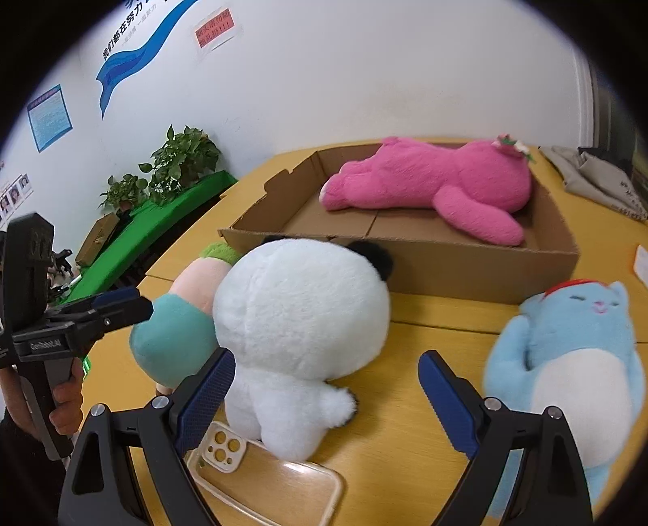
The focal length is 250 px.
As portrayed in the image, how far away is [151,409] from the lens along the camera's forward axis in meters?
0.061

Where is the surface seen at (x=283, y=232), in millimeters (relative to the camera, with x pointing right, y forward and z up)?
(-76, 438, 85)

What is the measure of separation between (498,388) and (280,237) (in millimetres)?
258

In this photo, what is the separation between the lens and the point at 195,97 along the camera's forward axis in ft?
2.868

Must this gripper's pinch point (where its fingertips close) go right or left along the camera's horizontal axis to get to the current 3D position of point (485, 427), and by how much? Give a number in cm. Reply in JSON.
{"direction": "right", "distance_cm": 5.1}

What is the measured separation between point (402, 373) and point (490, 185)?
0.274 meters

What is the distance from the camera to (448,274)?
0.234 m

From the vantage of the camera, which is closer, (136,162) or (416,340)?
(416,340)

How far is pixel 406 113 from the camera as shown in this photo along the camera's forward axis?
0.698 meters

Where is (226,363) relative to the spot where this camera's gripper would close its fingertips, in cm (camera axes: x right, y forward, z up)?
(-4.6, -2.7, -0.2)

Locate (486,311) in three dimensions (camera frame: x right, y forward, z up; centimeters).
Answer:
(17.4, 22.8, -3.5)

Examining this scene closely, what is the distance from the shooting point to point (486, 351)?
7.84 inches

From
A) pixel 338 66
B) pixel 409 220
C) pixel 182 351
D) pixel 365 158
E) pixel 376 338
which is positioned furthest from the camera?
pixel 338 66

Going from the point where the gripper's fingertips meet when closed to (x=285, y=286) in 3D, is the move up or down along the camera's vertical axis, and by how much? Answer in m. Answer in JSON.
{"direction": "up", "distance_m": 0.032}

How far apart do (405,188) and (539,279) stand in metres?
0.227

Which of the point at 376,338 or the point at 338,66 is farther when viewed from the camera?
the point at 338,66

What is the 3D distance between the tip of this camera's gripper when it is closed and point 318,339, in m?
0.033

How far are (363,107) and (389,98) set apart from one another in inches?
4.15

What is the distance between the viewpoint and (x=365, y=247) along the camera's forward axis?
233 millimetres

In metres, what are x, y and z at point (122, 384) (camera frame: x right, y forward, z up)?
(-0.348, 0.292, -0.179)

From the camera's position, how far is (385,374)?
0.716 feet

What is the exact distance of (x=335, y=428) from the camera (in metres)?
0.193

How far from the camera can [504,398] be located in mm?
133

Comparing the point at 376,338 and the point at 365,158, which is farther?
the point at 365,158

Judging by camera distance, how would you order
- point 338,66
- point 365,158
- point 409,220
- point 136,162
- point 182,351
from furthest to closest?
point 136,162 > point 338,66 > point 365,158 > point 409,220 > point 182,351

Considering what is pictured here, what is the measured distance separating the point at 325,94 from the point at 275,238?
2.613ft

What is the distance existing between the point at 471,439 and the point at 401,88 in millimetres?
933
